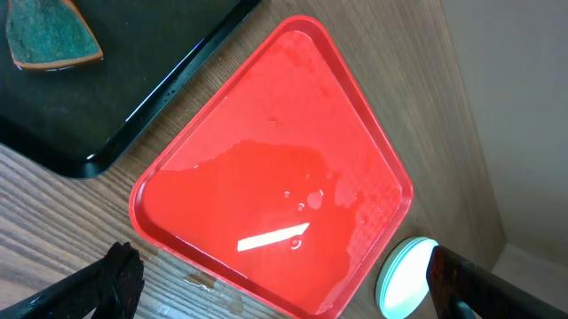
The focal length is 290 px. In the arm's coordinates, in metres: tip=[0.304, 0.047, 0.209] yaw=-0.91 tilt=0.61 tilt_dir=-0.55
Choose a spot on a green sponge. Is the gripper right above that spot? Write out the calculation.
Green sponge: at (49, 40)
Where the gripper would land: (156, 145)
Offset right in the picture ≈ -0.066 m
Offset up in the picture ≈ 0.086 m
Picture right, in the arm's axes = (cos(yaw), sin(yaw)) = (cos(-0.91), sin(-0.91)) = (0.614, -0.790)
Picture up, in the arm's axes = (-sin(yaw), cos(yaw)) = (0.790, 0.614)
Move = offset right × picture right + offset up × picture up = -0.066 × (0.614, -0.790) + 0.086 × (0.790, 0.614) = (0.027, 0.105) m
Goal = tip + move = (0.304, 0.047) + (0.027, 0.105) = (0.331, 0.152) m
Length of the move = √(0.027² + 0.105²) = 0.108 m
Lined up (within 0.02 m)? 0.108 ≥ 0.02, so no
